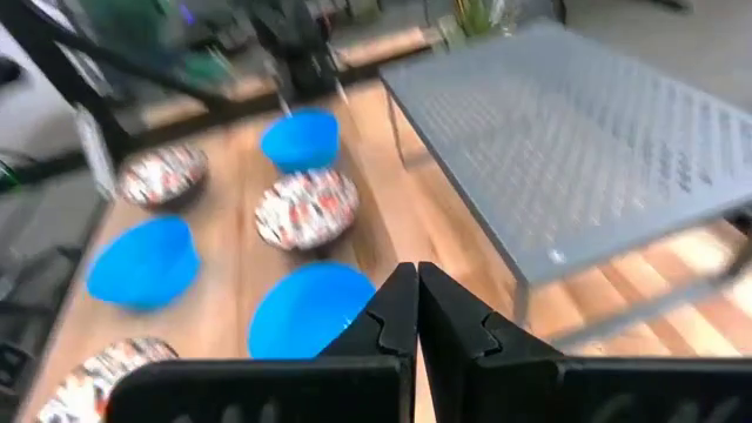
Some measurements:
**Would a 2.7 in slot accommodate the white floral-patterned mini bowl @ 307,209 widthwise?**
no

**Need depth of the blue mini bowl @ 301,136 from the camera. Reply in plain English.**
23.5 in from the camera.

